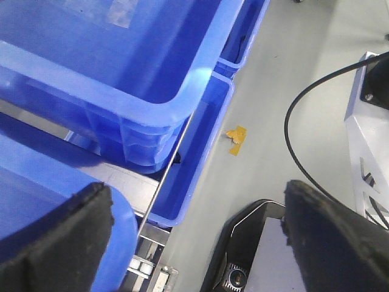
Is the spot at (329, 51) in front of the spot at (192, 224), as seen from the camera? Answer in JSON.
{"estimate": false}
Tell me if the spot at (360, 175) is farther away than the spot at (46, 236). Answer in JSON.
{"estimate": true}
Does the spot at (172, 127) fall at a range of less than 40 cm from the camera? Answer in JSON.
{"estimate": true}
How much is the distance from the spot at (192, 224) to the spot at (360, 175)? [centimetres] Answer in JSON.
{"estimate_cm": 76.6}
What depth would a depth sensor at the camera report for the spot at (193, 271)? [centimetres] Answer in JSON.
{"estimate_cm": 108.2}
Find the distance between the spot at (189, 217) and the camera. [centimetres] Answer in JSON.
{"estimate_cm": 114.9}
